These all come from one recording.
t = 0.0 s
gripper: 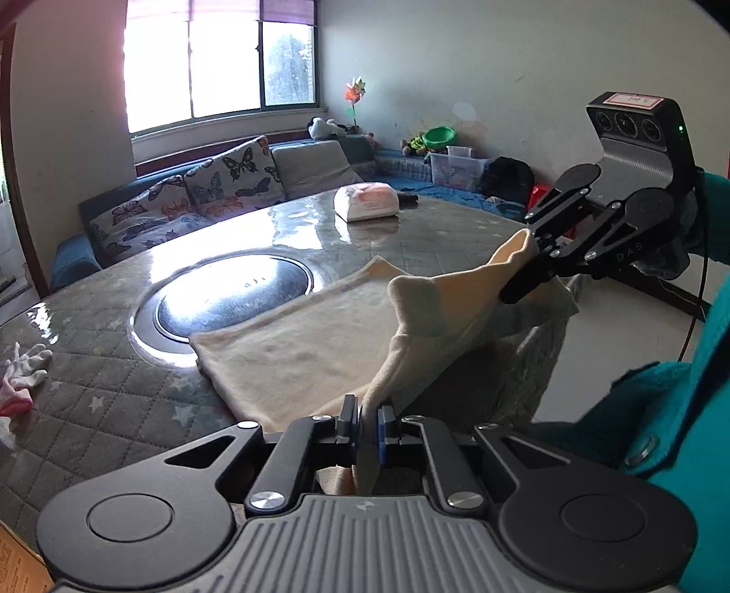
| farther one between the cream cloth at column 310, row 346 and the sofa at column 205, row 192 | The sofa |
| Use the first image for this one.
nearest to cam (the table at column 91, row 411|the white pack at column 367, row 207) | The table |
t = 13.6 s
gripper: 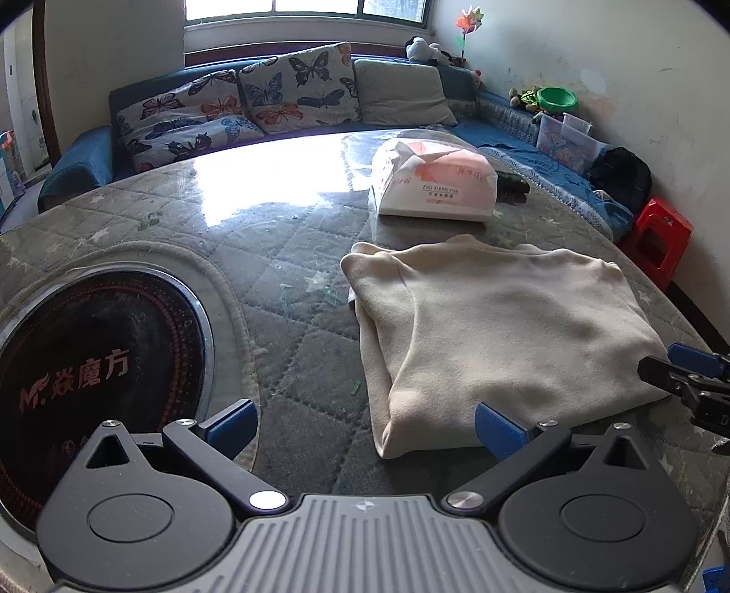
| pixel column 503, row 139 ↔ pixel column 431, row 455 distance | 2.06 m |
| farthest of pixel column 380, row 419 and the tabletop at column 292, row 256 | The tabletop at column 292, row 256 |
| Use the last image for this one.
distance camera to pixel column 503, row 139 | 1.68 m |
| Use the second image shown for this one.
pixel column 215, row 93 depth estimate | 1.20 m |
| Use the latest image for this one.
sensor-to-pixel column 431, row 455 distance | 0.17 m |
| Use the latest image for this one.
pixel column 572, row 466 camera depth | 0.08 m |
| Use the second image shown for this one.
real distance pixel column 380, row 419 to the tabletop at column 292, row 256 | 0.16 m |
